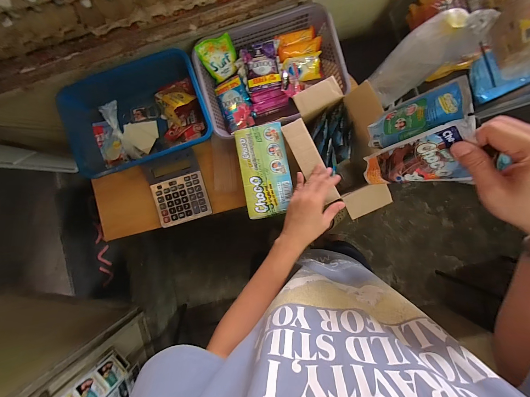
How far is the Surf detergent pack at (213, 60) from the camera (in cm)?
58.5
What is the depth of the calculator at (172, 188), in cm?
62.8
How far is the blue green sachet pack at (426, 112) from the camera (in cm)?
29.1
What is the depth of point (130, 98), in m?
0.55
